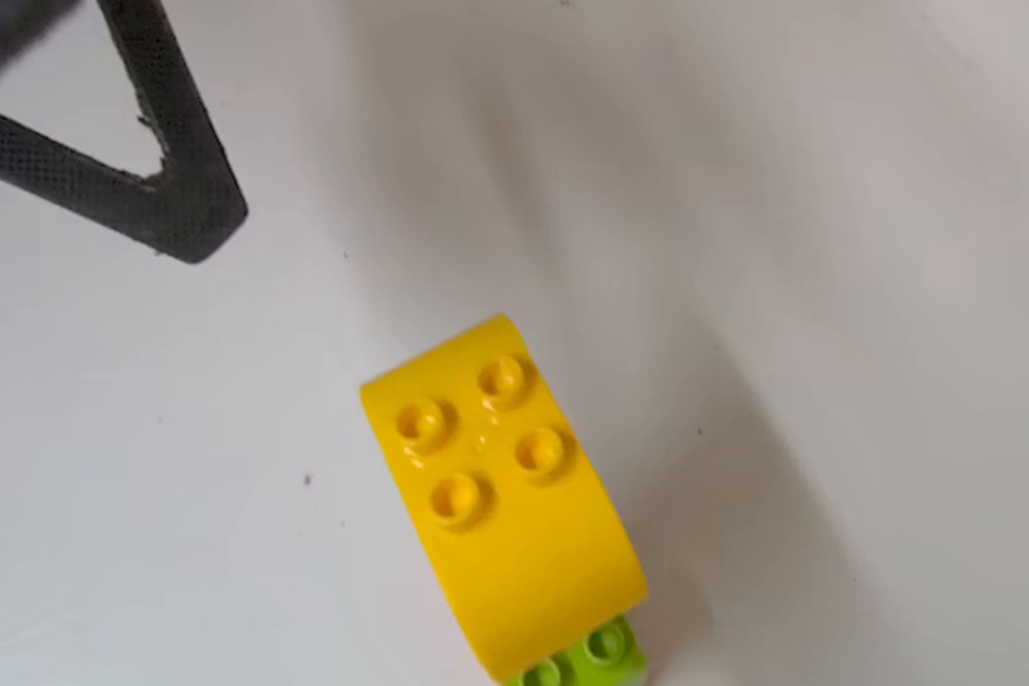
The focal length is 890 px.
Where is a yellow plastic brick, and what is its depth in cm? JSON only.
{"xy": [495, 476], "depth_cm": 16.3}
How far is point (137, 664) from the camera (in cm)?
23.4
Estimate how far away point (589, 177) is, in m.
0.310
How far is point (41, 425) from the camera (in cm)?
26.3
